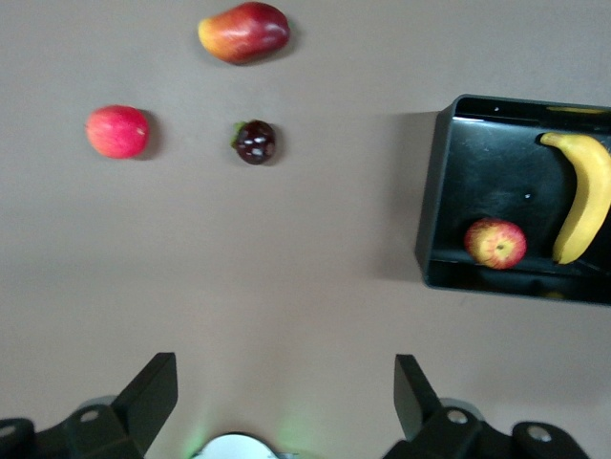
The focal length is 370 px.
To slide the small dark fruit seen at (253,142) horizontally in the image until it touches the apple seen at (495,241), which way does the small dark fruit seen at (253,142) move, left or right? Format: JSON
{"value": "right"}
If the arm on the image's left takes whichever of the two is further left, which does it take, the apple or the small dark fruit seen at (253,142)? Format: JSON
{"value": "the small dark fruit"}
If detections are sorted by top-left-origin y in descending order, which comes first, the small dark fruit seen at (253,142) or the apple? Format: JSON
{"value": "the apple"}
